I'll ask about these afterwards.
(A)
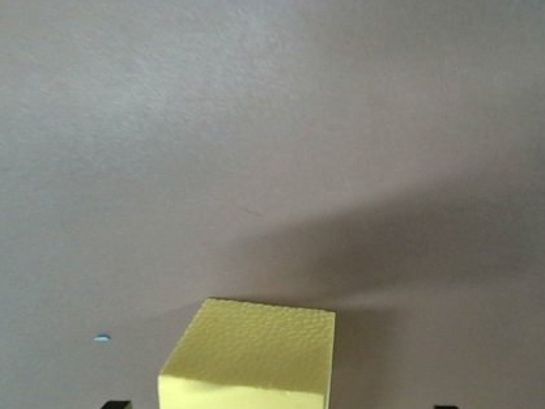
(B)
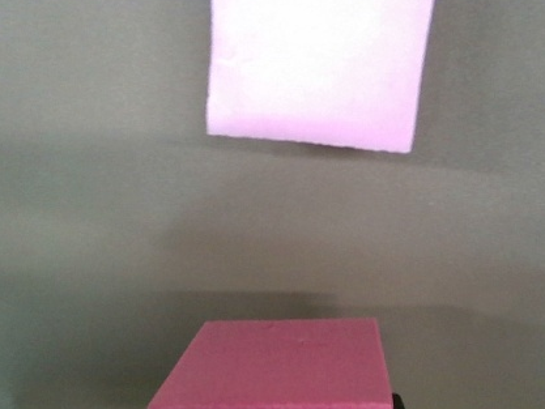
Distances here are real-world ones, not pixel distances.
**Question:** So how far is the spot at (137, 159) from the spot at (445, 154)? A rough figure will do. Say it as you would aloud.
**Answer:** One hundred twenty-five millimetres

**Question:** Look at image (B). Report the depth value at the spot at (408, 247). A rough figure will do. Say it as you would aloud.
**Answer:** Two hundred four millimetres

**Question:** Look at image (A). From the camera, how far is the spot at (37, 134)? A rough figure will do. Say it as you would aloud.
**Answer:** Two hundred twenty-two millimetres

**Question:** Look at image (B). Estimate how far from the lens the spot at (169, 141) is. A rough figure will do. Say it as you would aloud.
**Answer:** Two hundred fourteen millimetres

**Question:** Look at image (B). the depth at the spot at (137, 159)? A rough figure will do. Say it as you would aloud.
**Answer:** Two hundred nineteen millimetres

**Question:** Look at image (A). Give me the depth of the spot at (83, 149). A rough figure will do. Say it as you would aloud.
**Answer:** Two hundred twenty-one millimetres

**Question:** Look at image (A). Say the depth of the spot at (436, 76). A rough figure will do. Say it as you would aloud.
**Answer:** One hundred eighty-eight millimetres

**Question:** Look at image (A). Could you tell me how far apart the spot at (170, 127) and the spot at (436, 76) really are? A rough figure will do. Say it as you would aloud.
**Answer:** One hundred six millimetres

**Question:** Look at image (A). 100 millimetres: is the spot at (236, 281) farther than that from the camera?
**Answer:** Yes

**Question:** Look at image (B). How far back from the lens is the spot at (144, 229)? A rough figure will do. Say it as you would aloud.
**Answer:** Two hundred twenty-nine millimetres

